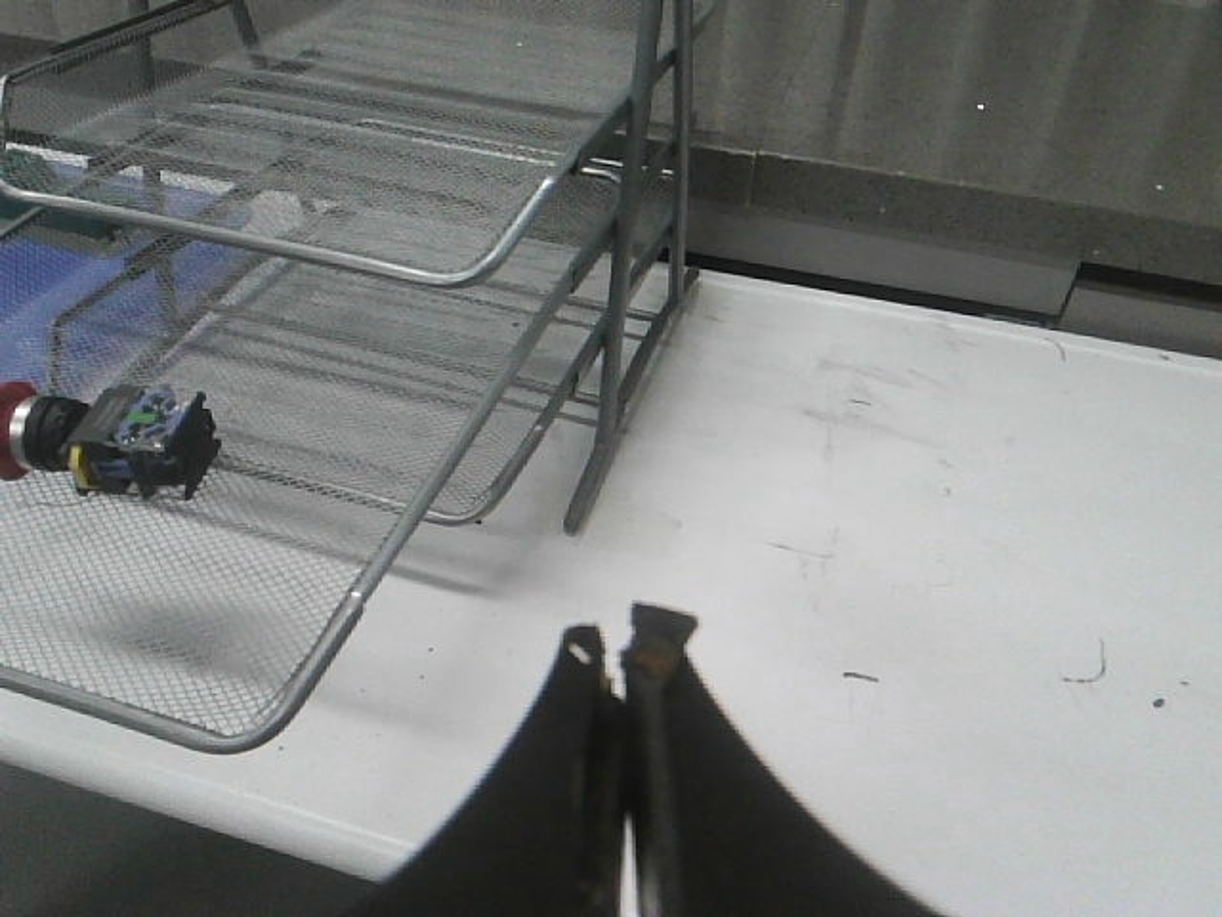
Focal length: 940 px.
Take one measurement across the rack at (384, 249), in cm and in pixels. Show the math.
True span ~ 31.5 cm
Edges: (42, 376), (640, 376)
Span in pixels = 640 - 42 = 598 px
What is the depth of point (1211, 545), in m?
0.498
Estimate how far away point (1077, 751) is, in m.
0.394
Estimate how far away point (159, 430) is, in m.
0.353
